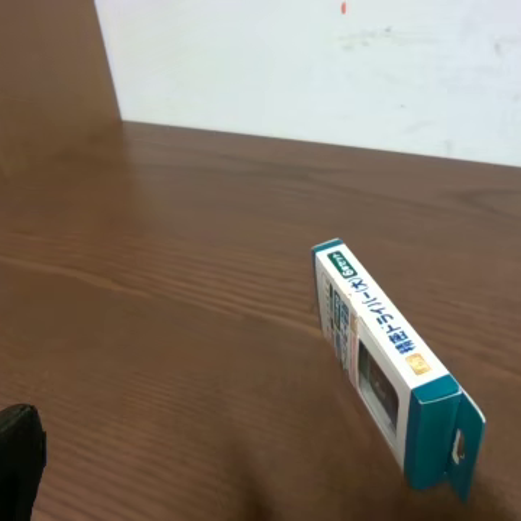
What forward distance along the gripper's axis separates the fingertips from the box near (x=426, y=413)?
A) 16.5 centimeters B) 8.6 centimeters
B

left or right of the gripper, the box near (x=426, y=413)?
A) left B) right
B

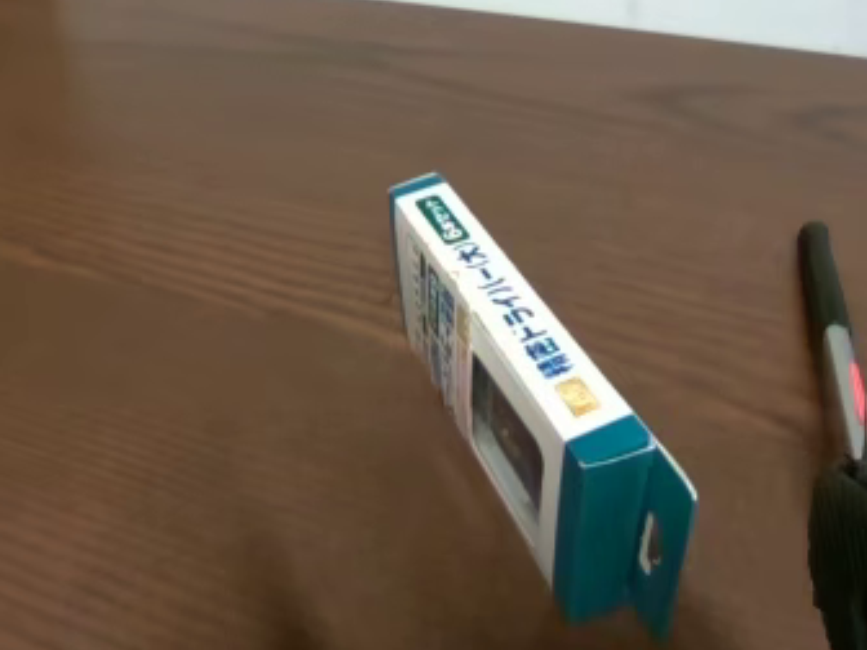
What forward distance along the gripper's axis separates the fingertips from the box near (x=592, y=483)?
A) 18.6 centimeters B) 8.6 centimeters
B

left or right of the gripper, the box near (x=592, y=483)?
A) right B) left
A

